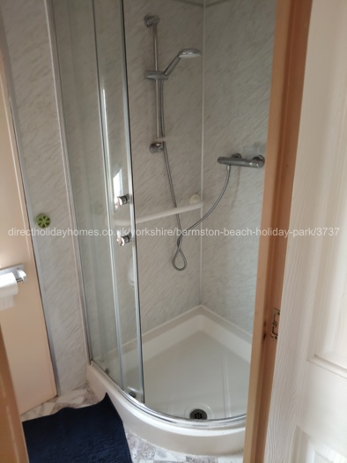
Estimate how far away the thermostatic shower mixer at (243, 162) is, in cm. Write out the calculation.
Opposite edges: (217, 159), (265, 162)
Physical size ≈ 25.8 cm
Size in pixels = √((265 − 217)² + (162 − 159)²) = 48 px
Focal length ≈ 330 px
Depth = focal length × physical size / size in pixels = 330 × 25.8 / 48 = 177.4 cm
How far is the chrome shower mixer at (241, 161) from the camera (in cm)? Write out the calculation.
Opposite edges: (217, 159), (265, 161)
Physical size ≈ 25.8 cm
Size in pixels = √((265 − 217)² + (161 − 159)²) = 48 px
Depth = focal length × physical size / size in pixels = 330 × 25.8 / 48 = 177.4 cm
